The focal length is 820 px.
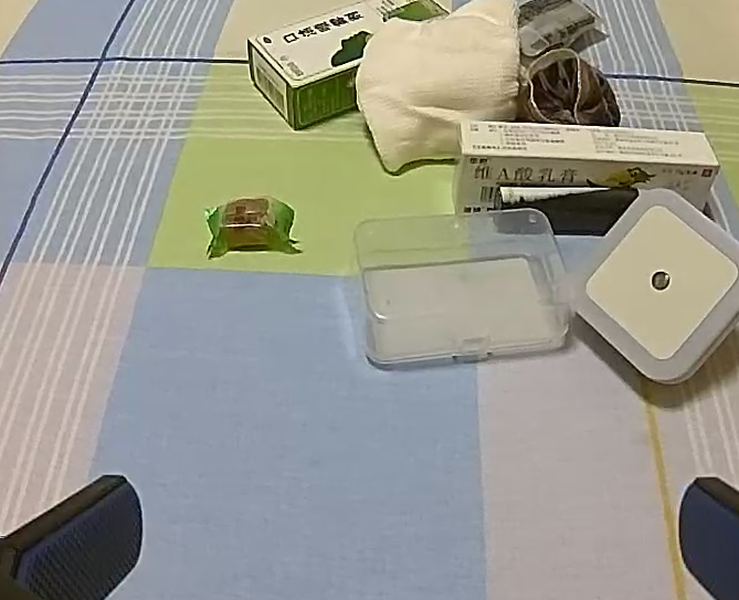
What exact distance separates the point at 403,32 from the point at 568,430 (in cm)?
22.7

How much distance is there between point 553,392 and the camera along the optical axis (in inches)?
12.84

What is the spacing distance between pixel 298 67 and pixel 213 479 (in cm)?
22.9

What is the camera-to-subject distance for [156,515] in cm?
29.0

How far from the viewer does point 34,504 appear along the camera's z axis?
11.42 inches

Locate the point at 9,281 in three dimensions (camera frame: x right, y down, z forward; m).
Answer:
(-0.170, -0.008, 0.364)

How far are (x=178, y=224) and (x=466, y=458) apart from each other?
180 mm

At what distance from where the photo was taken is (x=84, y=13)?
1.699 ft

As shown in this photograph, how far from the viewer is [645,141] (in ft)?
1.24

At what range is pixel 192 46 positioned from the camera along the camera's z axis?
0.49m

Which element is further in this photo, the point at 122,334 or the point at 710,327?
the point at 122,334

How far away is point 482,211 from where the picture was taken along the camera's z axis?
392 millimetres

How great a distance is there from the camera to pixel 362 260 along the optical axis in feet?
1.23

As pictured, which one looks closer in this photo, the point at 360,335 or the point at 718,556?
the point at 718,556

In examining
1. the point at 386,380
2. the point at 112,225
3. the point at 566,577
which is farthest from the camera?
the point at 112,225

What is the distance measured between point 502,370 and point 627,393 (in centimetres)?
5.3

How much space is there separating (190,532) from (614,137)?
0.26 metres

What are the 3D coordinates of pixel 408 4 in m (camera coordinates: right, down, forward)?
(0.022, -0.173, 0.464)

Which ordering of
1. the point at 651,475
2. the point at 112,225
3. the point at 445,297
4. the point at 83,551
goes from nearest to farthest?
the point at 83,551, the point at 651,475, the point at 445,297, the point at 112,225

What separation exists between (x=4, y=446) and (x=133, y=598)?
0.09 m

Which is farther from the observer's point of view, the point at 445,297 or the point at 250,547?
the point at 445,297

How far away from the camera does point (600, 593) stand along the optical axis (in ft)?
0.88

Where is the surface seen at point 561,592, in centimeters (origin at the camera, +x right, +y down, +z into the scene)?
(6.6, 10.3, 27.0)
